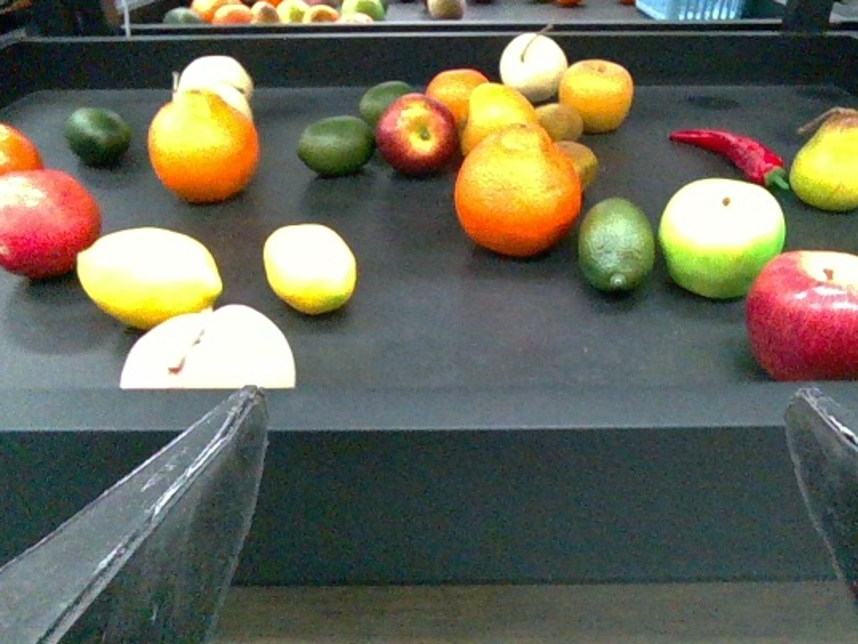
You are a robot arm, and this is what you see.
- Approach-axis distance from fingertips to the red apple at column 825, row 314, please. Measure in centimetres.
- 20.0 cm
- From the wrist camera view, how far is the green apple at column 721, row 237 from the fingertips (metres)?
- 0.376 m
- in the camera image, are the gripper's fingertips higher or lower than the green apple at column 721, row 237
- lower
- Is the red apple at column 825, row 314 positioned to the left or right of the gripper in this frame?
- right
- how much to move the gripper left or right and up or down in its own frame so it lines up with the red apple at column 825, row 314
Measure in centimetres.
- right by 17.7 cm and down by 11.7 cm
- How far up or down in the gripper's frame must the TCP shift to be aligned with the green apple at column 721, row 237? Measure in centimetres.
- down by 13.0 cm
